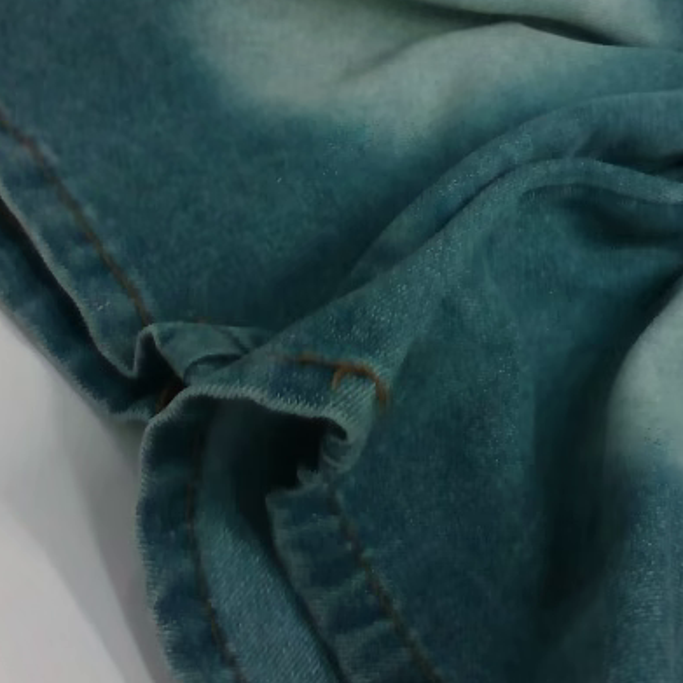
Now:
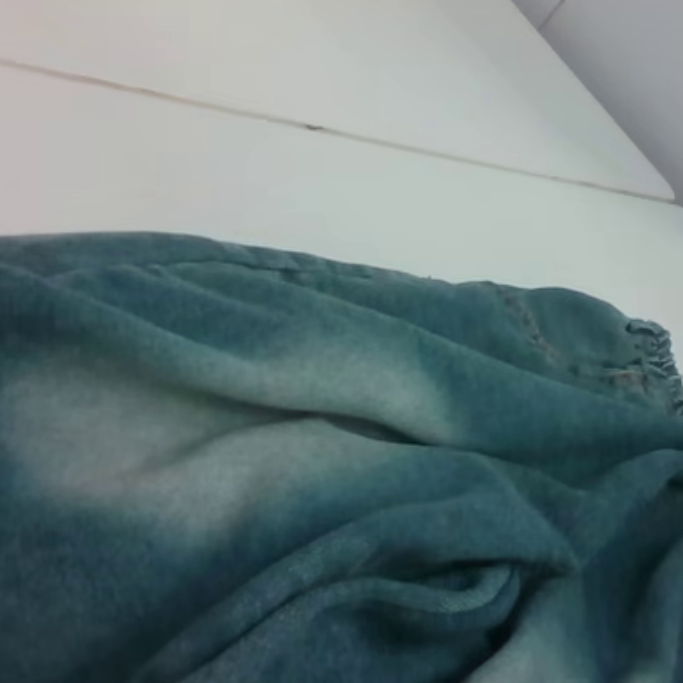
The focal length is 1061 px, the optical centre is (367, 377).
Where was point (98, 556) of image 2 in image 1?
[313, 162]
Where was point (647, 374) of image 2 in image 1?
out of view
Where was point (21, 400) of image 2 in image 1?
[214, 12]
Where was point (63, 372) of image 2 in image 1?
out of view
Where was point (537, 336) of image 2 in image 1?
out of view
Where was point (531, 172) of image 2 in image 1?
out of view
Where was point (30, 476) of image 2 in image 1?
[235, 86]
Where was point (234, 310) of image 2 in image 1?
out of view
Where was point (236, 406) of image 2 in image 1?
[429, 15]
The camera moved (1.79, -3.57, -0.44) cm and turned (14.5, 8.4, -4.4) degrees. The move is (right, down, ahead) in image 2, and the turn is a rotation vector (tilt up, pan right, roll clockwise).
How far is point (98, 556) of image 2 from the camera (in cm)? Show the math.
Match in image 1: (313, 162)
Lens distortion: small
With the camera's turn undone = (313, 162) rotated by (-14.5, -8.4, 4.4) degrees = (163, 423)
Disparity in y = 423 - 556 = -133 px
Pixels from centre = 423 - 377 = 46 px
Depth = (focal length · move down - pixels from centre · move ahead) / disparity = (1061 · (-3.57) - 46 · (-0.44)) / (-133) = (-3787.77 - (-20.24)) / (-133) = -3767.53 / (-133) = 28.3 cm
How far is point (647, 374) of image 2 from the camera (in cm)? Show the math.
Match in image 1: out of view, so can't triangulate
Depth ≈ 54.3 cm
